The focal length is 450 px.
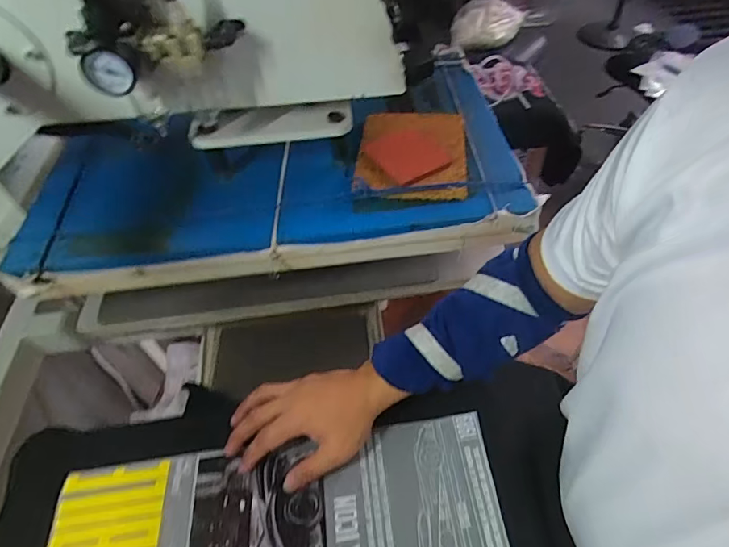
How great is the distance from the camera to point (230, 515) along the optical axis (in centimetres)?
44.9

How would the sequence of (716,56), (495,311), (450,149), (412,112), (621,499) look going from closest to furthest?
(716,56)
(621,499)
(495,311)
(450,149)
(412,112)

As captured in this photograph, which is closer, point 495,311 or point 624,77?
point 495,311

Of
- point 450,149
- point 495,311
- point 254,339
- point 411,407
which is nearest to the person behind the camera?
point 495,311

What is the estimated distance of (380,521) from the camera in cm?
43.2

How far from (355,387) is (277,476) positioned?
0.125 m

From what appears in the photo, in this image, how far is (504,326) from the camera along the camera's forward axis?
16.09 inches

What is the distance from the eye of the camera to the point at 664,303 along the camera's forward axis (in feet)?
0.710

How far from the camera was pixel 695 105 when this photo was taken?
215 millimetres

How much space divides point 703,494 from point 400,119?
1.816 feet

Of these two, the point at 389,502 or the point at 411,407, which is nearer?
the point at 389,502

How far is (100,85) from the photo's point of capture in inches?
16.22

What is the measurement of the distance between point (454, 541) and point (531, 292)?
243 mm

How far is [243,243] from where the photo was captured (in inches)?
20.66

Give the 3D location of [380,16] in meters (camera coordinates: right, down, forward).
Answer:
(0.017, -0.264, 0.466)

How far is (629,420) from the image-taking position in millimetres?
257

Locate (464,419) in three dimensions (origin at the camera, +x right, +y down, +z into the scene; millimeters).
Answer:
(110, 159, 486)

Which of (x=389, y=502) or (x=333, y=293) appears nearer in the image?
(x=389, y=502)

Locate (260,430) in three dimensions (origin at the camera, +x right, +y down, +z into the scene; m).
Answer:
(-0.103, 0.158, 0.466)

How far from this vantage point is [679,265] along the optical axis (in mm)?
207

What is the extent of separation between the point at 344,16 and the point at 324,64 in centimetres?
7.5

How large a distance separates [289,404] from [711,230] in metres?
0.393

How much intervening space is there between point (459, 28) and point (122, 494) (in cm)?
197.2
